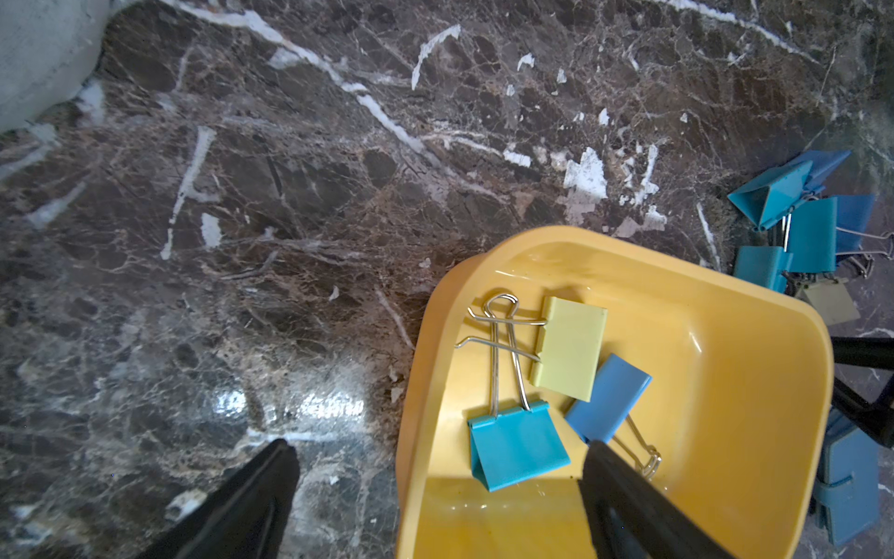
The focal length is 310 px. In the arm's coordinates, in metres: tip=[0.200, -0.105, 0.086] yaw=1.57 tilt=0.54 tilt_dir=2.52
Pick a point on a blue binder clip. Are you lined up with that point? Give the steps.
Blue binder clip: at (513, 437)
Where the gripper would land: (431, 440)
Error right in the picture ≈ 0.064 m
Error up in the picture ≈ -0.036 m
Picture right, in the arm's axes = (cos(yaw), sin(yaw)) = (cos(1.57), sin(1.57)) = (0.001, 1.000)
Picture up, in the arm's axes = (-sin(yaw), cos(yaw)) = (-1.000, 0.001)
Move = error right × picture right + error up × picture up = 0.064 × (0.001, 1.000) + (-0.036) × (-1.000, 0.001) = (0.036, 0.064) m
Target = tip + move = (0.200, -0.105) + (0.036, 0.064) = (0.236, -0.041) m
Distance to move = √(0.036² + 0.064²) = 0.073 m
Lined up (within 0.02 m)? 0.073 ≥ 0.02, so no
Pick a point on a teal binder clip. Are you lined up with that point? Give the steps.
Teal binder clip: at (765, 199)
Where the gripper would land: (431, 440)
Error right in the picture ≈ 0.259 m
Error up in the picture ≈ 0.096 m
Picture right, in the arm's axes = (cos(yaw), sin(yaw)) = (cos(1.57), sin(1.57)) = (0.001, 1.000)
Picture up, in the arm's axes = (-sin(yaw), cos(yaw)) = (-1.000, 0.001)
Move = error right × picture right + error up × picture up = 0.259 × (0.001, 1.000) + 0.096 × (-1.000, 0.001) = (-0.096, 0.259) m
Target = tip + move = (0.200, -0.105) + (-0.096, 0.259) = (0.104, 0.154) m
Distance to move = √((-0.096)² + 0.259²) = 0.276 m
Lined up (within 0.02 m)? 0.276 ≥ 0.02, so no
